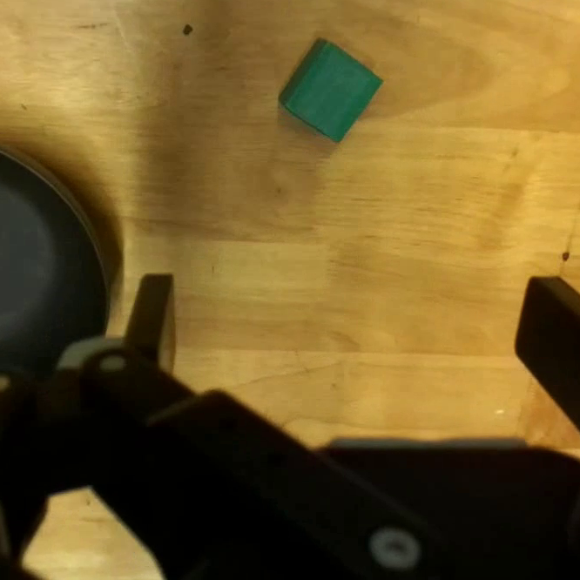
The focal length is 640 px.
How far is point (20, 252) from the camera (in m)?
0.388
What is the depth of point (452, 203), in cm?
38.8
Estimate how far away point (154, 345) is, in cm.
12.0
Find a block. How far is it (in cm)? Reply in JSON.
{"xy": [331, 89], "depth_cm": 34.1}
